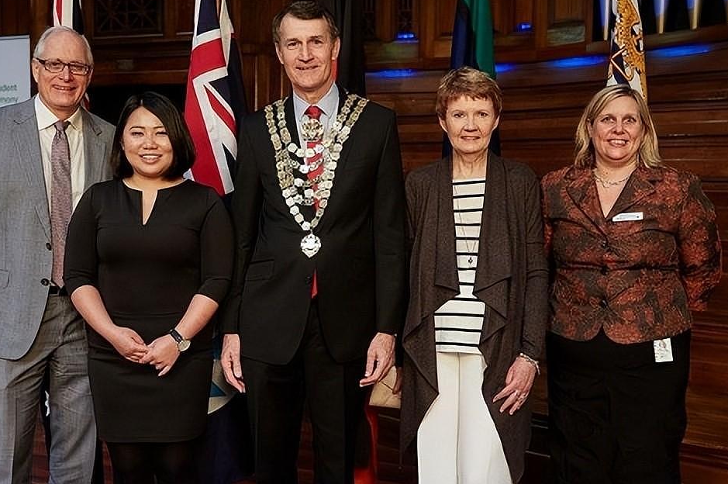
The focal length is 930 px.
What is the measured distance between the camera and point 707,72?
5.09m

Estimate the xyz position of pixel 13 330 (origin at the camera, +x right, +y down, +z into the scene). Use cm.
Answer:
(-95, 24, 251)

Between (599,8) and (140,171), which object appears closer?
(140,171)

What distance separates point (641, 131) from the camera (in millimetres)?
2534

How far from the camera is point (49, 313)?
2.55m

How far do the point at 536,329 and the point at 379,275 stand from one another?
0.43m

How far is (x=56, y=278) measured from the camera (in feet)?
8.38

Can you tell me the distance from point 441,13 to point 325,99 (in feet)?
12.7

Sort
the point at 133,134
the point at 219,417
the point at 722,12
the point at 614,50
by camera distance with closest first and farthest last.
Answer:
the point at 133,134, the point at 219,417, the point at 614,50, the point at 722,12

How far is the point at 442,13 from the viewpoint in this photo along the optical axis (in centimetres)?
619

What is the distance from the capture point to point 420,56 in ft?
20.5

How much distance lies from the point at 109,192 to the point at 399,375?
3.07 ft

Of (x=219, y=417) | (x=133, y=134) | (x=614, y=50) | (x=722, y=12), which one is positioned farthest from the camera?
(x=722, y=12)

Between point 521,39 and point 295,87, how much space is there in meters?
3.73

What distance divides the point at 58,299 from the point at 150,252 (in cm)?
37

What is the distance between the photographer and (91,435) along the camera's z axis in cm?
269

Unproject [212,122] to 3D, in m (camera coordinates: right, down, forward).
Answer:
(-0.48, -0.38, 2.96)

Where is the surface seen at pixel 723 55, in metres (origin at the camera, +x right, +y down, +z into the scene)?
(1.91, -0.99, 5.05)

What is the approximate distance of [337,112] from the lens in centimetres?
252

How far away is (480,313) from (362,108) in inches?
24.7

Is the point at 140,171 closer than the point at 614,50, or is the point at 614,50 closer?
the point at 140,171

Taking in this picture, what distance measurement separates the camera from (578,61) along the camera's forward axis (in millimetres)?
5707

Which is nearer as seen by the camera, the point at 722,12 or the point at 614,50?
the point at 614,50
